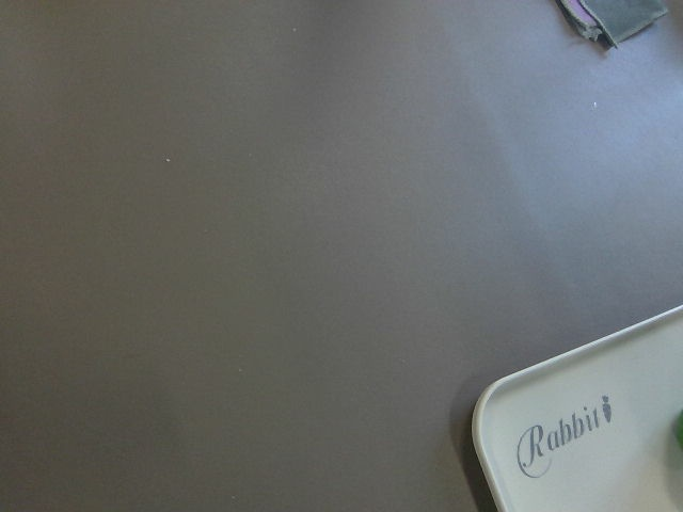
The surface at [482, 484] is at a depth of 29.1 cm.
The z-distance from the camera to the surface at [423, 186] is 35.0 cm.
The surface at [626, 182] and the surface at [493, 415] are 24.8 cm apart.
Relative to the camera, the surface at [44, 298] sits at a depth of 24.9 cm.
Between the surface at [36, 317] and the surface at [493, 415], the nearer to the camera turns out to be the surface at [36, 317].
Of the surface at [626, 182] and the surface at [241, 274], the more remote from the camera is the surface at [626, 182].
